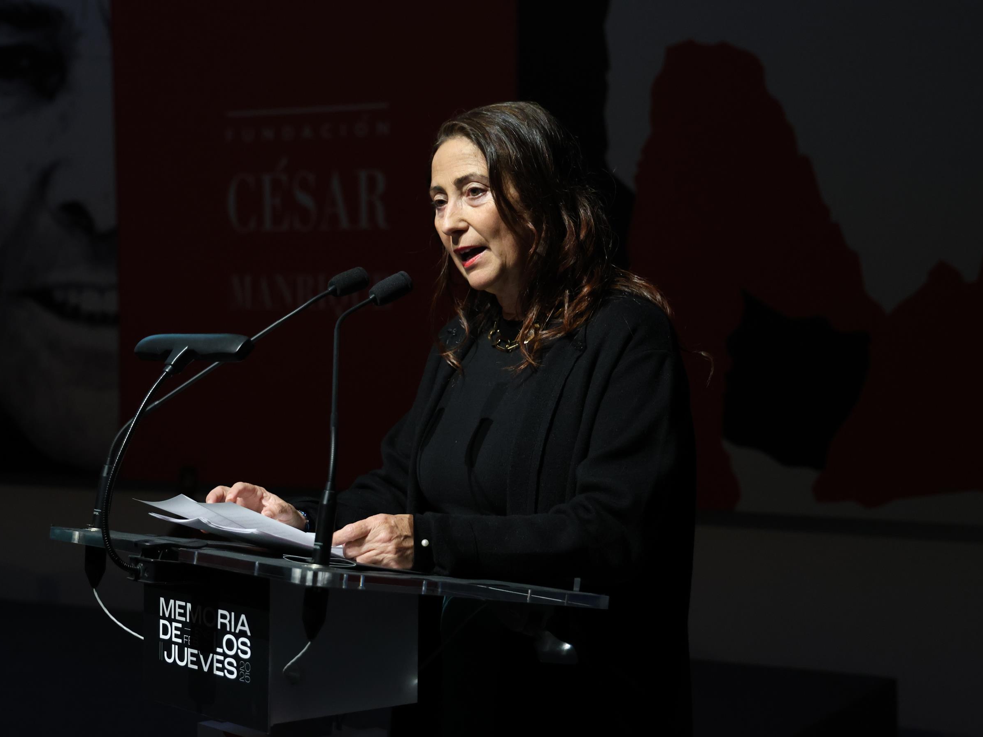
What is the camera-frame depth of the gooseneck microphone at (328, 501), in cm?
428.4
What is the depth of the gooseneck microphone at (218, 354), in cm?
446.9
